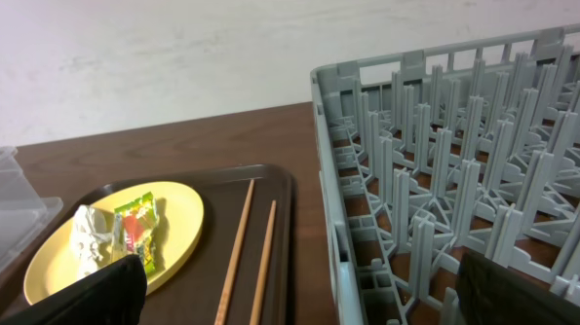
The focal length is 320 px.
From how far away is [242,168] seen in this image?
1.404ft

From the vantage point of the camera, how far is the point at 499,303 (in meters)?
0.075

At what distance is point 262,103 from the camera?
24.13 inches

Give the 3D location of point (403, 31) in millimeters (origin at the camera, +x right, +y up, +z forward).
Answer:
(193, 223, 535)

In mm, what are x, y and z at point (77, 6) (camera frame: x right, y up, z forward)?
(-355, 262, 531)

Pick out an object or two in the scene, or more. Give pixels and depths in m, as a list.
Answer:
- chopsticks [236,253]: 0.314 m
- plate [184,218]: 0.368 m

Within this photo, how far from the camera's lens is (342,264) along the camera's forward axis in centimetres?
17.2

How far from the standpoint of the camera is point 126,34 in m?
0.552

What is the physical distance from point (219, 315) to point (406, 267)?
0.162m

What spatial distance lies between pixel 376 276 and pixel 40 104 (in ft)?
2.319

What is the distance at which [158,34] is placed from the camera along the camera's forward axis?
55.1cm

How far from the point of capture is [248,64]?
57.4cm

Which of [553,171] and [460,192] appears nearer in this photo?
[460,192]

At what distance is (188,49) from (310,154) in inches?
11.85

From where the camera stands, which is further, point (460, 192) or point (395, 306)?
point (460, 192)

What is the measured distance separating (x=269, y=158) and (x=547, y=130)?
35.8 cm

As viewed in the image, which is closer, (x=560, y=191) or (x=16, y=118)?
(x=560, y=191)

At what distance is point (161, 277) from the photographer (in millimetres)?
296
